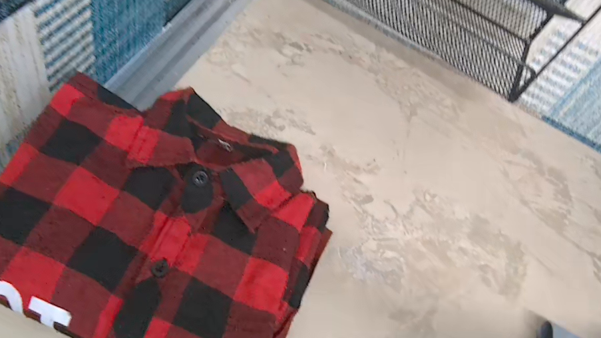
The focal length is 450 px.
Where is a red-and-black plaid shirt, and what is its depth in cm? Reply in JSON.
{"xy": [144, 231], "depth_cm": 35.6}
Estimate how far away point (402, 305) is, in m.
0.425
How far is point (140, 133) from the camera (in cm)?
39.5
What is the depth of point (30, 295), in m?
0.316
